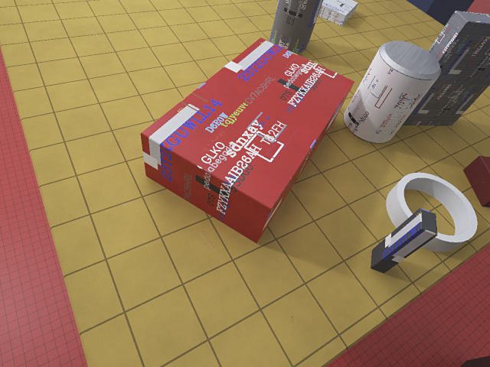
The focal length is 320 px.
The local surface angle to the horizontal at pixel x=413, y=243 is 90°.
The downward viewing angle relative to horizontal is 52°.
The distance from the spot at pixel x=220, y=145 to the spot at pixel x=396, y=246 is 18.2 centimeters.
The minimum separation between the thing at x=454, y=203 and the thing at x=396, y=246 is 3.9 centimeters.
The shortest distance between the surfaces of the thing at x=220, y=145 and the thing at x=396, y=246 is 10.4 centimeters.
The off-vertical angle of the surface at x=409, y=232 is 0°.
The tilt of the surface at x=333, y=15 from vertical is 0°.
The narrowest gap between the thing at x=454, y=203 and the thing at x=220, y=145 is 10.1 centimeters.
